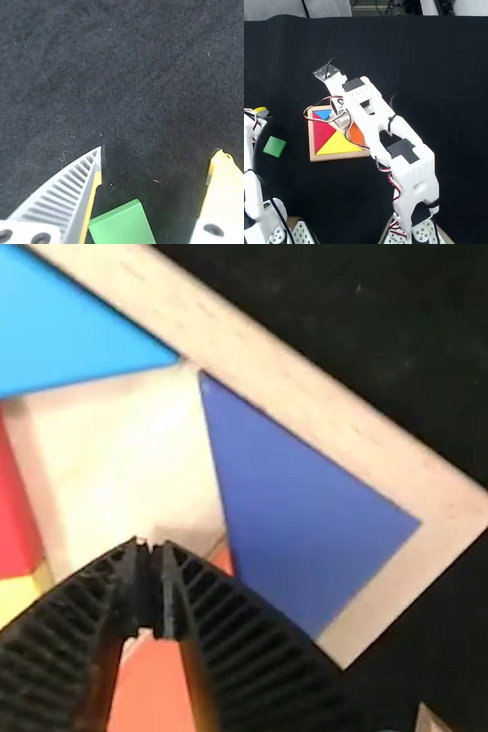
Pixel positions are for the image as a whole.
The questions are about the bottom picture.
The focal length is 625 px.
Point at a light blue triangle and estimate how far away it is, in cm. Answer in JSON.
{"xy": [22, 316], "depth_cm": 9.8}
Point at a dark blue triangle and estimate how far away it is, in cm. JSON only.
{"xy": [297, 501], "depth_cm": 11.1}
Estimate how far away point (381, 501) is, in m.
0.110
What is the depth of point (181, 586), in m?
0.112
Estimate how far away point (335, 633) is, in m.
0.120
